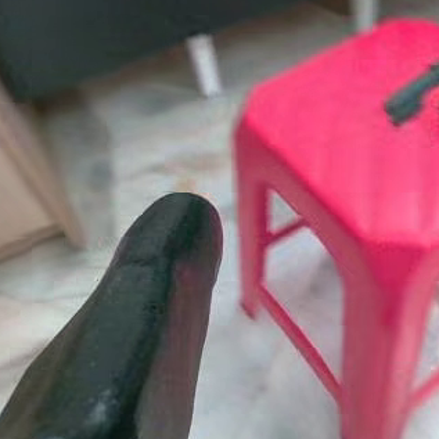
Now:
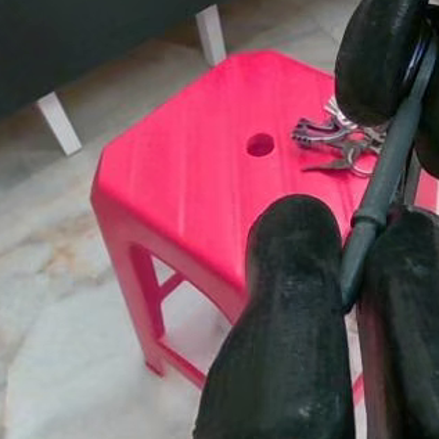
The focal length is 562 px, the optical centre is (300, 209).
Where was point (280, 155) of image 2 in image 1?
[421, 124]
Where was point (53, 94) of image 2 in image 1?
[208, 36]
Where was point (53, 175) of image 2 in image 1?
[190, 112]
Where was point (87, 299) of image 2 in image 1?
hidden
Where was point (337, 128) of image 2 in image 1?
out of view
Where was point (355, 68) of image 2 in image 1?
moved
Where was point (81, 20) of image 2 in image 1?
out of view
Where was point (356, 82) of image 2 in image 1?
moved
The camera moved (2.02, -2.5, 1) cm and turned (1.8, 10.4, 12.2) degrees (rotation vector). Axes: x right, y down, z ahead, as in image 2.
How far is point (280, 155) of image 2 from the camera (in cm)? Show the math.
Same point in image 1: (421, 124)
Lens distortion: small
With the camera's turn undone = (421, 124) rotated by (-1.8, -10.4, -12.2) degrees = (299, 131)
Parallax in y = 131 - 155 = -24 px
Pixels from centre = 131 - 209 = -78 px
Depth = (focal length * move down - pixels from centre * move ahead) / parallax = (562 * (-2.5) - (-78) * 1) / (-24) = (-1405 - (-78)) / (-24) = -1327 / (-24) = 55.3 cm
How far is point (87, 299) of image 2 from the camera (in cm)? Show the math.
Same point in image 1: hidden, so can't triangulate
Depth ≈ 98.6 cm
